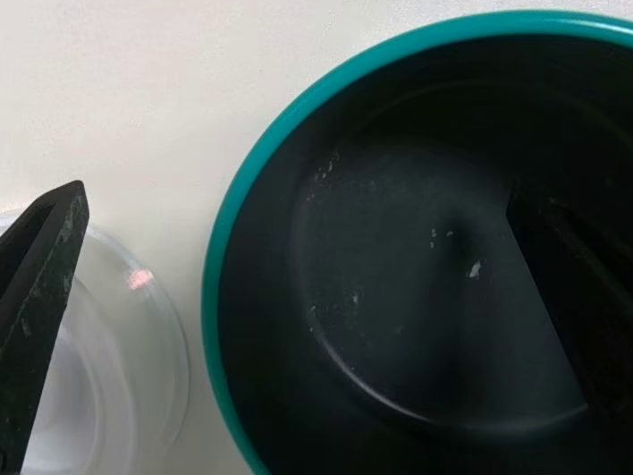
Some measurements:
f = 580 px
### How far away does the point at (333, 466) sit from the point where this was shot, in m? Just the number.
0.141

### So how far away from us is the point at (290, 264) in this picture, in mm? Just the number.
171

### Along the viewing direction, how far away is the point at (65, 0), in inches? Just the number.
6.8

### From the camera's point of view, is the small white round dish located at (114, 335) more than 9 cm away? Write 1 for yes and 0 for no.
1

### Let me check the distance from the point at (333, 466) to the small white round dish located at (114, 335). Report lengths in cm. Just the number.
6.9

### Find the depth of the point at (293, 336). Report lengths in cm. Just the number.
16.6

